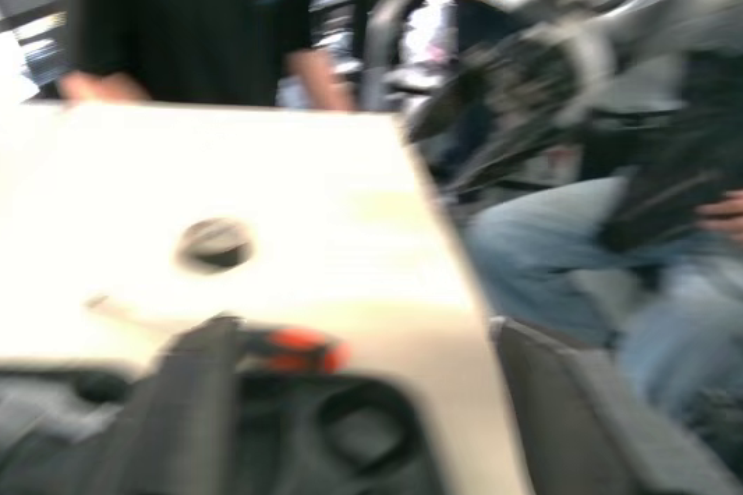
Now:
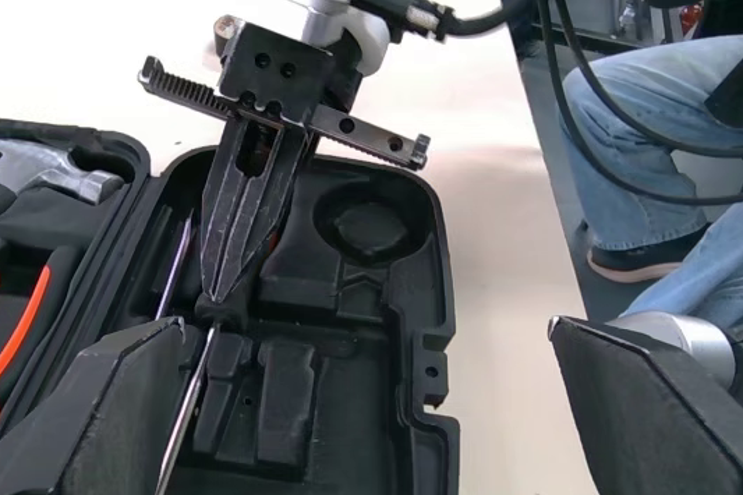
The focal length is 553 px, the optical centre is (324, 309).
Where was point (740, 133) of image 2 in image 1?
[626, 256]
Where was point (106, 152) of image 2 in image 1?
[103, 385]
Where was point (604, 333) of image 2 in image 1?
on the gripper
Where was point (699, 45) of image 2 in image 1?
[576, 190]
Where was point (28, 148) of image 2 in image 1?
[22, 391]
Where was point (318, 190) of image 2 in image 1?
[311, 404]
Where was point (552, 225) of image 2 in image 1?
hidden
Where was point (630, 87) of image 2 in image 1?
[529, 227]
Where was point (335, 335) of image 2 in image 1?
out of view
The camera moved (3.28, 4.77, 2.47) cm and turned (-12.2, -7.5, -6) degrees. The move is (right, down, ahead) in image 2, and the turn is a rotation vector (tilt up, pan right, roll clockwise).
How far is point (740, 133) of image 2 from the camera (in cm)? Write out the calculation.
In image 1: (626, 256)
Lens distortion: too large to triangulate
Estimated depth ≈ 83.5 cm
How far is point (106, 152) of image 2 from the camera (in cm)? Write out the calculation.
In image 1: (103, 385)
Lens distortion: small
Corrected for the turn = (103, 385) rotated by (12.2, 7.5, 6) degrees = (183, 247)
Shift in y = 247 - 152 = 95 px
Pixels from centre = 247 - 309 = -62 px
Depth = (focal length × move down - pixels from centre × move ahead) / shift = (553 × 4.77 - (-62) × 2.47) / 95 = (2637.81 - (-153.14)) / 95 = 2790.95 / 95 = 29.4 cm
